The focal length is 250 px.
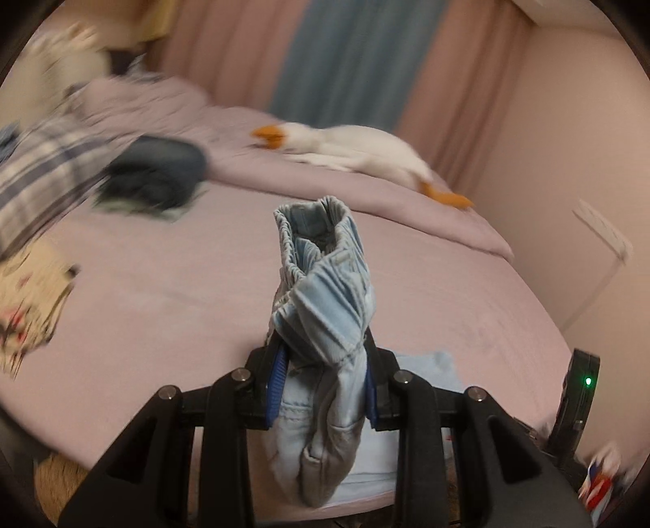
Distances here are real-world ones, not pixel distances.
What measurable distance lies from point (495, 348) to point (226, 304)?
19.64 inches

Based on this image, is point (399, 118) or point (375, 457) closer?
point (375, 457)

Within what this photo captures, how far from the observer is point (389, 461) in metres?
0.201

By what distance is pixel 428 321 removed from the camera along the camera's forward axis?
0.414m

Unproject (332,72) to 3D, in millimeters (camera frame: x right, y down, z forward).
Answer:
(42, -1046, 1056)

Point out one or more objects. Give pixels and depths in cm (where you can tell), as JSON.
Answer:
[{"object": "plaid cloth", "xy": [45, 171]}, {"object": "dark folded garment", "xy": [159, 175], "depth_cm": 37.6}, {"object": "white plush goose", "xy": [358, 150], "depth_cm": 79.3}, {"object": "patterned cream cloth", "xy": [29, 301]}, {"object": "pants", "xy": [321, 284], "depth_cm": 8.8}]

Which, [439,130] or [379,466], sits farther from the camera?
[439,130]

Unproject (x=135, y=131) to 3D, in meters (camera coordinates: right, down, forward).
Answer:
(-0.593, -0.420, 0.527)

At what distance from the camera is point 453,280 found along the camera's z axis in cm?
56.2

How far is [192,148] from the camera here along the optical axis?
47.8 centimetres

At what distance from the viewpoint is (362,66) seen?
1.016 metres

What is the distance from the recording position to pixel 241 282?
35.7 cm

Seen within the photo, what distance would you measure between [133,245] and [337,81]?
1270 millimetres

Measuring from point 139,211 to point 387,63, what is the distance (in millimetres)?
1403

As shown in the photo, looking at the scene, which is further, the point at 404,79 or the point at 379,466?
the point at 404,79

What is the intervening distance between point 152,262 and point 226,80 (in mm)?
1270

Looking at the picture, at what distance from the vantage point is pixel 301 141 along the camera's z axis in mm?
809

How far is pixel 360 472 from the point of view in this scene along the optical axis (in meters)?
0.186
